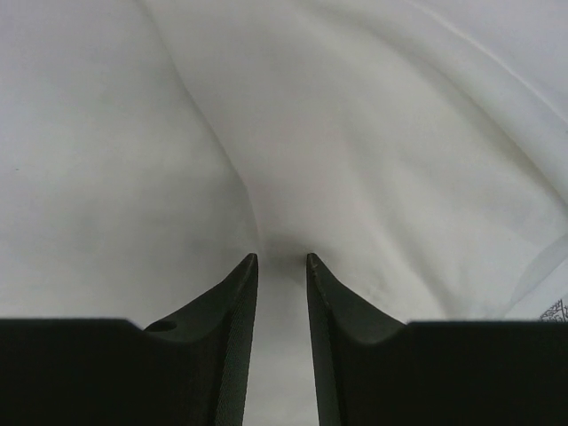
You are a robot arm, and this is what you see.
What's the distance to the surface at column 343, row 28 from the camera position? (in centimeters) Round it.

12 cm.

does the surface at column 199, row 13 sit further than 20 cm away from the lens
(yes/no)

No.

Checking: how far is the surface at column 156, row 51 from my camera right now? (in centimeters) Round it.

12 cm.

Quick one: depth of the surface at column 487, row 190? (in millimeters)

154 mm.

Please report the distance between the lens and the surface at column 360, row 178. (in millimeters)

146 mm.

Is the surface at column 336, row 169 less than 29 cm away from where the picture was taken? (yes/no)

Yes.

